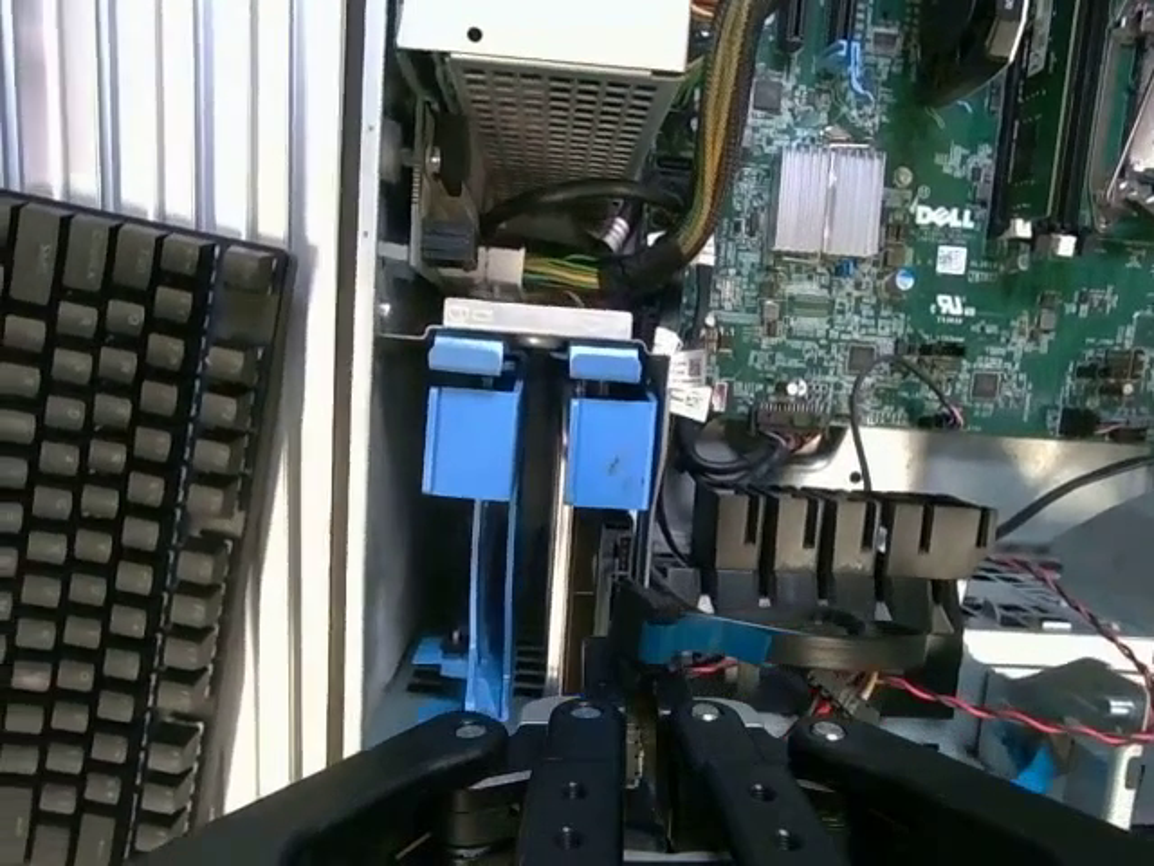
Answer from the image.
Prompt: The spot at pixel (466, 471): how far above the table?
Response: 15.5 cm

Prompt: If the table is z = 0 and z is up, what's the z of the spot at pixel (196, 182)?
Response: 0.0 cm

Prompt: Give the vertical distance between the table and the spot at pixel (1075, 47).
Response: 3.2 cm

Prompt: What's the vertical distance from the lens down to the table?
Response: 32.4 cm

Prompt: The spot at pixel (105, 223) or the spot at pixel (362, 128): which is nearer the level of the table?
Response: the spot at pixel (105, 223)

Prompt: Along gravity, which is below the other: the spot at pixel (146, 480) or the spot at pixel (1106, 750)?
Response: the spot at pixel (146, 480)

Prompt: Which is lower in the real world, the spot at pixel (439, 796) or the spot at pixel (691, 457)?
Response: the spot at pixel (691, 457)

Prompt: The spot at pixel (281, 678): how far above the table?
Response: 0.0 cm

